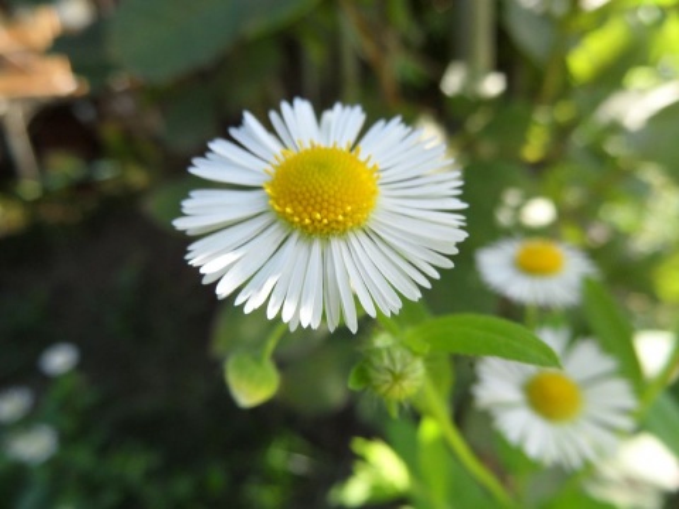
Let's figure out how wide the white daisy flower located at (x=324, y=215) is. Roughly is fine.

around 21 mm

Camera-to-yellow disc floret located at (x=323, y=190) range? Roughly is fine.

around 74 mm

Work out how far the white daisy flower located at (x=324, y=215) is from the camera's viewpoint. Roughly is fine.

around 75 mm

